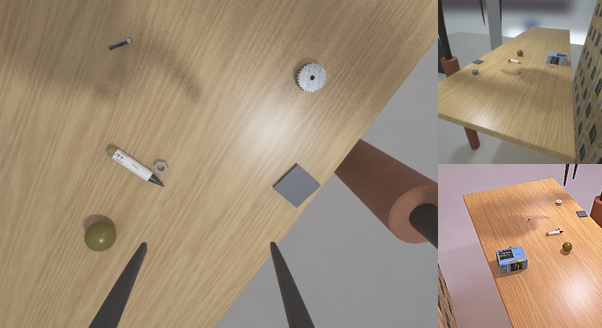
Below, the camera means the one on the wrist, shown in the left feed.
Operator: What is the Euclidean distance between the ball located at (100, 236) and the gear located at (315, 75)?
Robot: approx. 0.340 m
Operator: Has the gear located at (315, 75) got more than 0.5 m of space between it and the camera? Return a boolean.
Robot: false
Operator: How much distance separates the camera from the marker located at (133, 165)?
Robot: approx. 0.371 m
Operator: How much distance separates the camera from the ball located at (100, 236)?
Robot: approx. 0.381 m
